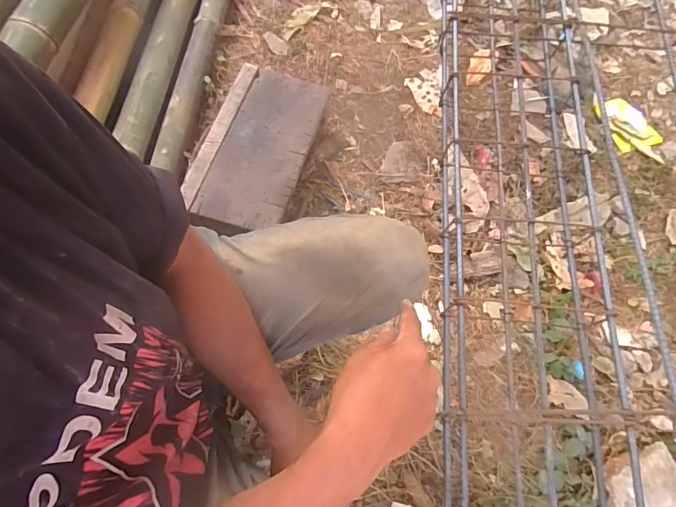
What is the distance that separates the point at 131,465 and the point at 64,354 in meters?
0.134

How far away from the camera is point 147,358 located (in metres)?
0.306

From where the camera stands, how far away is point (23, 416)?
204 millimetres

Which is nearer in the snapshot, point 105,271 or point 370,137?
point 105,271

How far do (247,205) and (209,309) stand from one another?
1.136ft

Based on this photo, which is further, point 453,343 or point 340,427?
point 453,343

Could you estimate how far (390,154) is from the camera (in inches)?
36.84

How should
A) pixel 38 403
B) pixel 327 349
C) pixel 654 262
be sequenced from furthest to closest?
pixel 654 262
pixel 327 349
pixel 38 403

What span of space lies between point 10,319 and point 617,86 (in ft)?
4.198

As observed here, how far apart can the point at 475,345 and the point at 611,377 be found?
259 mm

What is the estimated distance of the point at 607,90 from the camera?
103.7cm

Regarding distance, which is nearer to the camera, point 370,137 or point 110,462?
point 110,462

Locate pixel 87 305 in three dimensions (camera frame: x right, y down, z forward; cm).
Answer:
(-14.6, 3.0, 24.6)

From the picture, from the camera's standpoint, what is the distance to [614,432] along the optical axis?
74.4 cm

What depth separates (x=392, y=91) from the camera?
100.4 cm

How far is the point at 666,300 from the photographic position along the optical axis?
839 millimetres

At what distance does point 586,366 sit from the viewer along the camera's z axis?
796 millimetres

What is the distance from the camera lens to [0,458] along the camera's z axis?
0.196 m

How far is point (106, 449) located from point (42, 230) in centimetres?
16.1

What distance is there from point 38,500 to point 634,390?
0.918m

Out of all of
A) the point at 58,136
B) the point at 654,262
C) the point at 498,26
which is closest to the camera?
the point at 58,136

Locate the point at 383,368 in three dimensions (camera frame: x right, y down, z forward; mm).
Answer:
(38, 95, 348)

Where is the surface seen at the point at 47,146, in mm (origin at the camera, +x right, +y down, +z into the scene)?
(-157, -58, 229)
